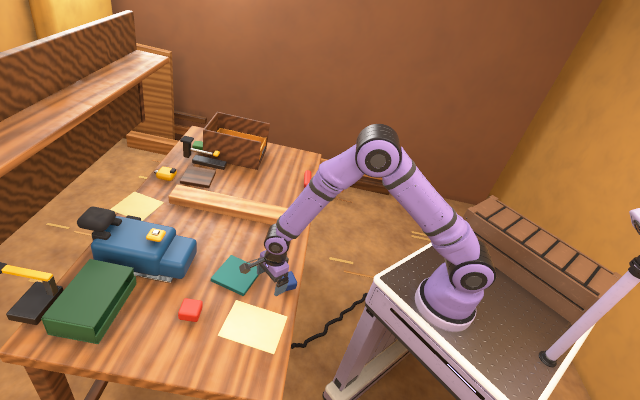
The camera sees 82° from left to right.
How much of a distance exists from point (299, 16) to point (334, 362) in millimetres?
2386

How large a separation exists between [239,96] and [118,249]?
2.259m

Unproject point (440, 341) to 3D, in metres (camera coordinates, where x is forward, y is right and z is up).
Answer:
(1.107, 0.360, -0.422)

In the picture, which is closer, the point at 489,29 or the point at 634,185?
the point at 634,185

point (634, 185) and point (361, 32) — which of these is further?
point (361, 32)

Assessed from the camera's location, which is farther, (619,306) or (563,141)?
(563,141)

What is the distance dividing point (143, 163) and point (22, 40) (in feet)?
3.694

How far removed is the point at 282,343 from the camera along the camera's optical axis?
1.137 meters

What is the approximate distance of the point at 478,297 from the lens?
3.590ft

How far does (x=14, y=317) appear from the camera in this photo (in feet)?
3.326

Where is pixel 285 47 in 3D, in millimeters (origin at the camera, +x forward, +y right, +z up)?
(2907, -270, 1195)

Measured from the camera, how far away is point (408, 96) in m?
3.053

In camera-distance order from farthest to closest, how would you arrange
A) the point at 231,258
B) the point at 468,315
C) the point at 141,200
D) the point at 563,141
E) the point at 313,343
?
the point at 563,141 → the point at 313,343 → the point at 141,200 → the point at 231,258 → the point at 468,315

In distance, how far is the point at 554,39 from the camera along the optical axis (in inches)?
107.04

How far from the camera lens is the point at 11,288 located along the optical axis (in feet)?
6.479

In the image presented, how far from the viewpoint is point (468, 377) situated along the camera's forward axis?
105.8 cm

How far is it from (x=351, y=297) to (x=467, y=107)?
6.070ft

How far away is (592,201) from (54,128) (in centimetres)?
294.1

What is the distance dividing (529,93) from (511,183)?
86.6cm

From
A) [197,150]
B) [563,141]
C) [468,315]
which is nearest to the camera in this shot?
[468,315]

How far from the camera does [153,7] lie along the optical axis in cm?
281.6

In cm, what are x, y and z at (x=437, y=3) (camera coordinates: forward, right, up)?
(264.6, 83.8, 140.1)

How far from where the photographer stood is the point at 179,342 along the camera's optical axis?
1.074m
